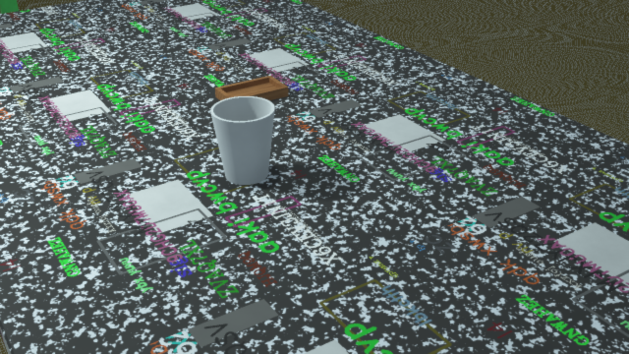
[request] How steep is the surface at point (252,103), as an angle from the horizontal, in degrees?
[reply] about 82 deg
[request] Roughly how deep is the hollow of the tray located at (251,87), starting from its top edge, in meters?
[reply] about 0.008 m
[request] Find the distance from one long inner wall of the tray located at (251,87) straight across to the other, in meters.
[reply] about 0.041 m
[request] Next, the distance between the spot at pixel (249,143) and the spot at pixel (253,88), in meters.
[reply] about 0.280 m
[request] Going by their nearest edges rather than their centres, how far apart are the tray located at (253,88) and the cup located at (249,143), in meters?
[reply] about 0.158 m
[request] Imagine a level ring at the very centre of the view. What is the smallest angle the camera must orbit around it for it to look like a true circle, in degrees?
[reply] about 61 deg
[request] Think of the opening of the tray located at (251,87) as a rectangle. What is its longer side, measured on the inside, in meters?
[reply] about 0.077 m
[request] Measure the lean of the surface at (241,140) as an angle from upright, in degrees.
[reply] about 7 deg
